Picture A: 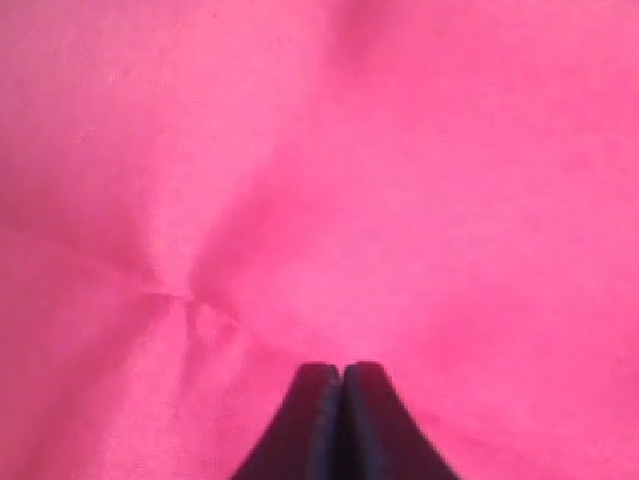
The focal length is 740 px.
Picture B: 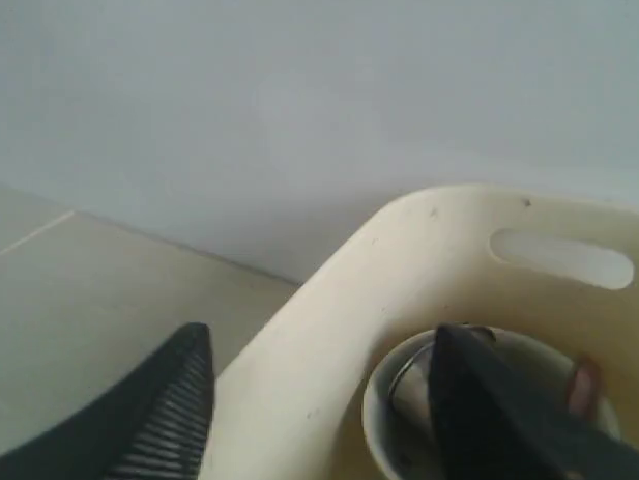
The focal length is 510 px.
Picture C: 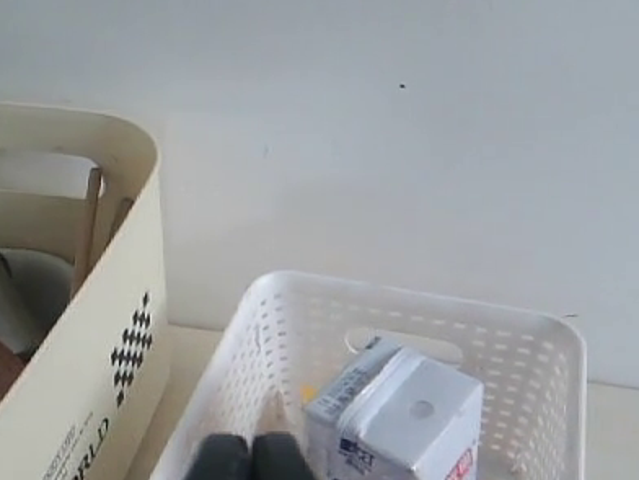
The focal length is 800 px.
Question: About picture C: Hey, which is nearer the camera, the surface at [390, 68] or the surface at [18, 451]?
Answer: the surface at [18, 451]

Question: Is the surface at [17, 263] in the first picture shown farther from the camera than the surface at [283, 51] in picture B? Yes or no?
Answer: no

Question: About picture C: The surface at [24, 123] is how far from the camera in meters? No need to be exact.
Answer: roughly 0.40 m

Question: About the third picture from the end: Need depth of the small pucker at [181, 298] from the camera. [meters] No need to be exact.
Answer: roughly 0.20 m

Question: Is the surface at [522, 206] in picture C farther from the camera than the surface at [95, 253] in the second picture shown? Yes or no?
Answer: no

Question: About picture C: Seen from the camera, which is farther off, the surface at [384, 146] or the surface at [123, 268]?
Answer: the surface at [384, 146]

